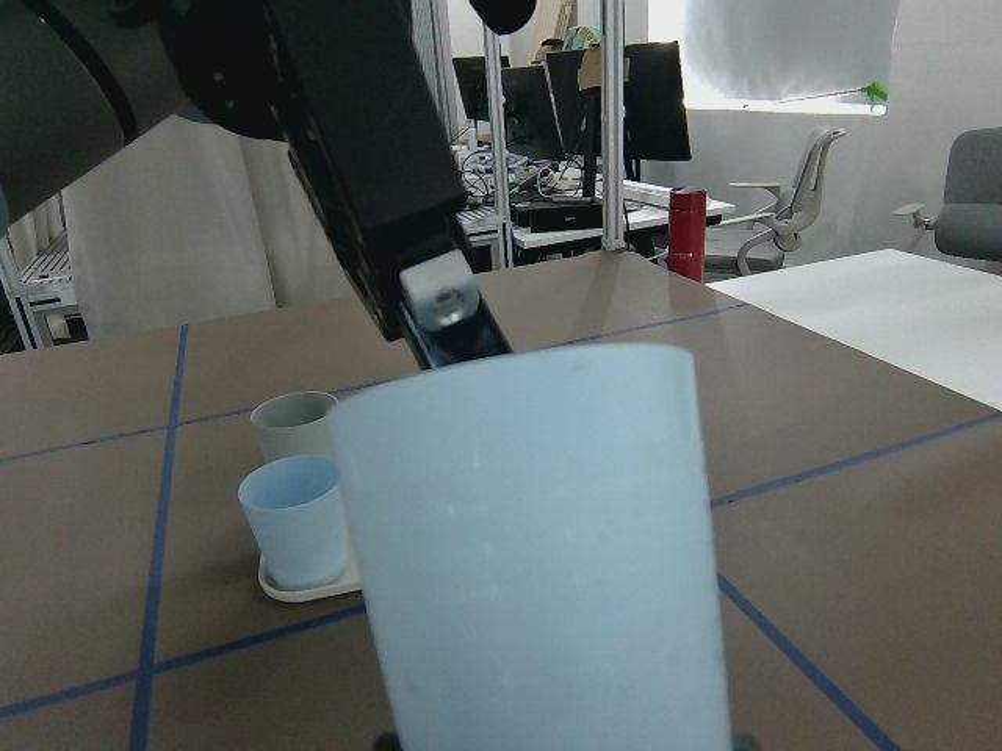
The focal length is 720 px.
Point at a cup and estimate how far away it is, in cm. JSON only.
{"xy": [315, 562], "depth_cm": 54.2}
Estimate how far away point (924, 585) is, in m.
0.510
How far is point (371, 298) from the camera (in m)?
0.251
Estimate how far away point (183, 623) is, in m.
0.534
